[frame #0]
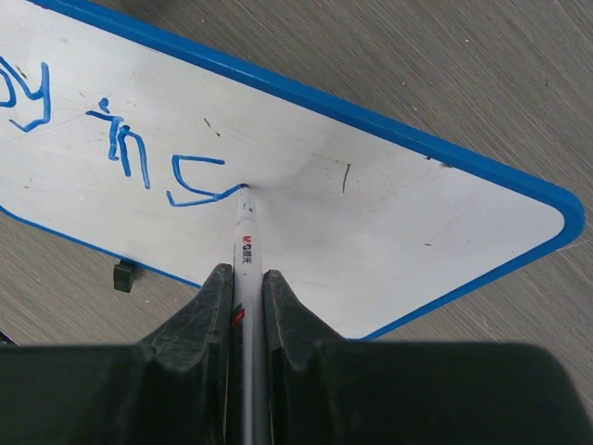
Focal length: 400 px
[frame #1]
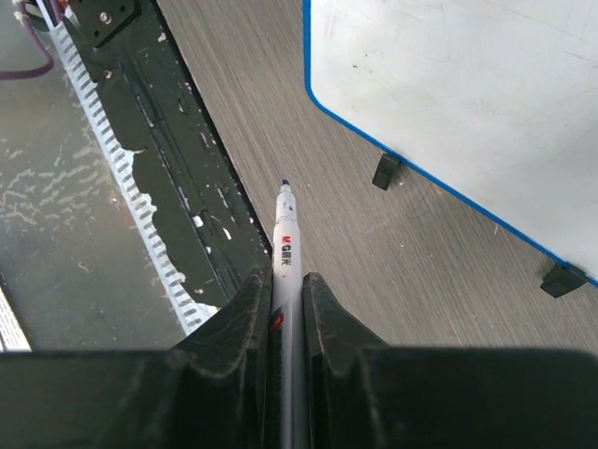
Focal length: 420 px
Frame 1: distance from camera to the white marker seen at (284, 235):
15 centimetres.
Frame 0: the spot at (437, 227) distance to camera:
18 centimetres.
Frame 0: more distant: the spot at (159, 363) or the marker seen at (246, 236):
The marker seen at (246, 236).
